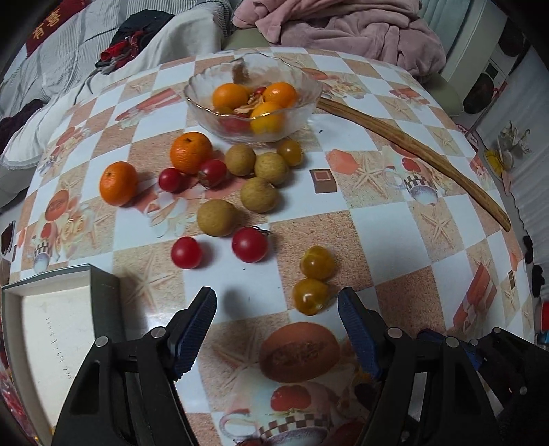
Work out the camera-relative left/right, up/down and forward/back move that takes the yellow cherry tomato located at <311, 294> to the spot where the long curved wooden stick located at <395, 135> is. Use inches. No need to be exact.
right by 5 inches, up by 6 inches and forward by 3 inches
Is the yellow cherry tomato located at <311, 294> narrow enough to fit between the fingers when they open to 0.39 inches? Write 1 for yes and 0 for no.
0
